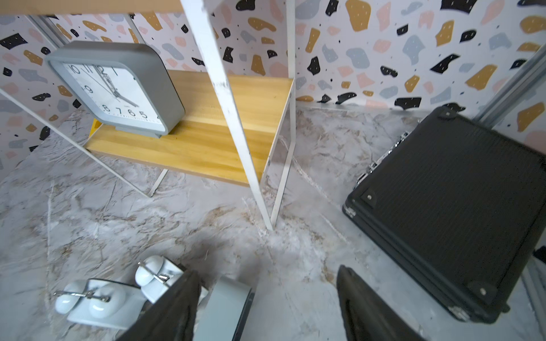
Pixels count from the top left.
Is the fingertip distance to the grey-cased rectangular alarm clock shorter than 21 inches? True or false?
true
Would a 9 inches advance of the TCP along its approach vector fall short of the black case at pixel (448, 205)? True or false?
false
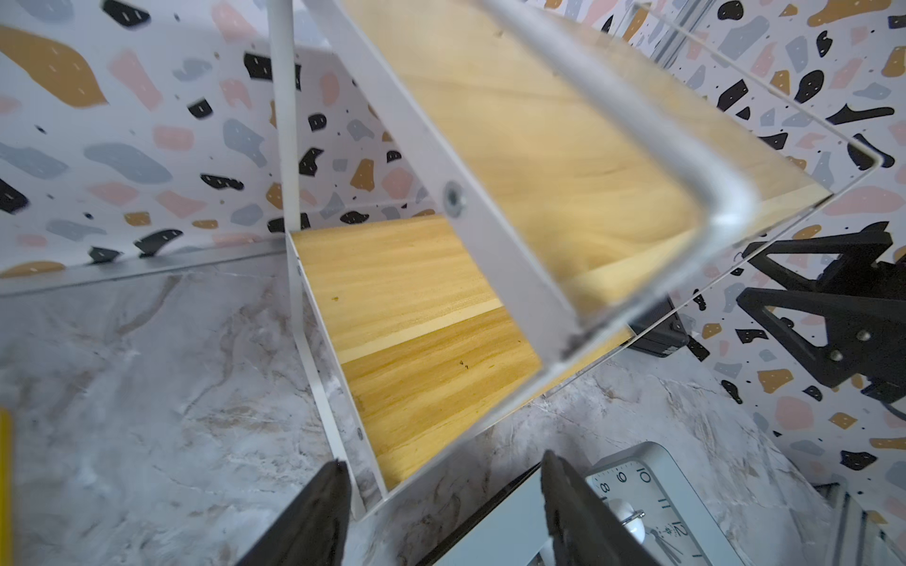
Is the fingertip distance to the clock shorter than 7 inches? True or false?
false
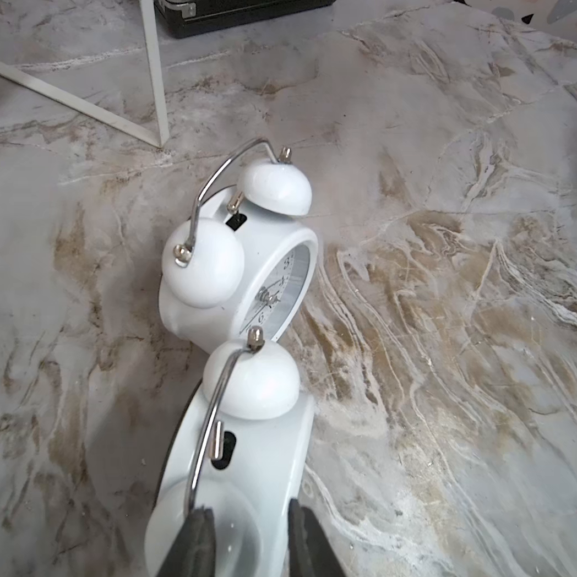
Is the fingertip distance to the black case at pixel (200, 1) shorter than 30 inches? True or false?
true
